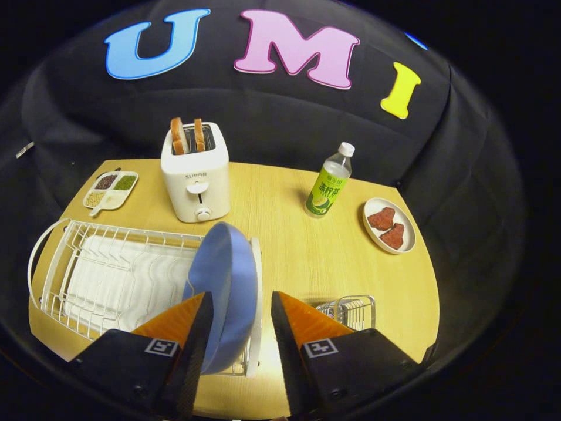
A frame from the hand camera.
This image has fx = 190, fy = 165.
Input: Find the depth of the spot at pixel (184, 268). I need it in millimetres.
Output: 291 millimetres
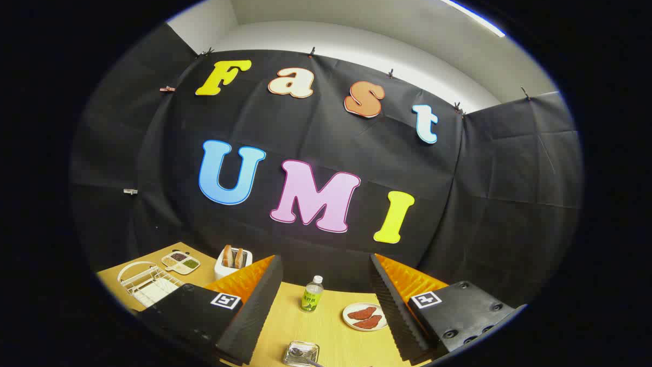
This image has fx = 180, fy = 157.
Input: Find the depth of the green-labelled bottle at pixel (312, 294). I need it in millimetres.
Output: 453 millimetres
